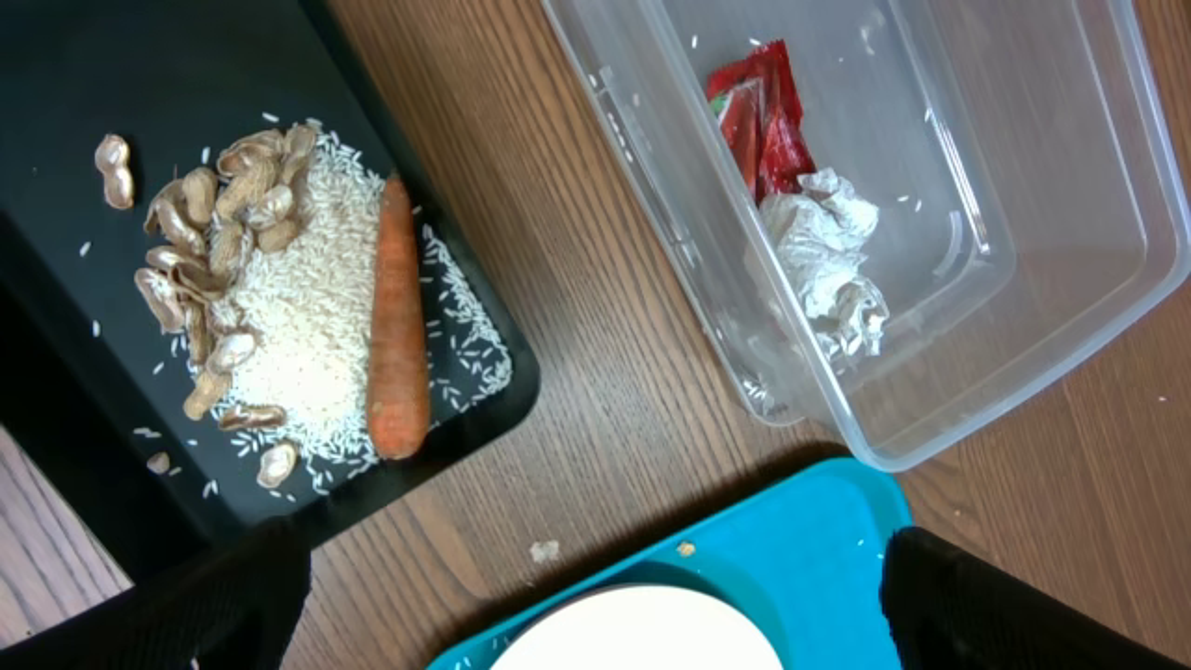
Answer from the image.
Question: A vertical line sweeps across the photo from left to right. Which does it reach last, the red wrapper or the carrot?
Answer: the red wrapper

Question: Going sideways from the right border of the picture to the red wrapper, would the path cross the carrot's horizontal position?
Answer: no

Question: If this photo were flipped upside down, would the carrot appear below the red wrapper?
Answer: no

Question: If someone blew on the black tray at (162, 73) from the side facing the middle of the photo, which way would it drift in the image, right or left?
Answer: left

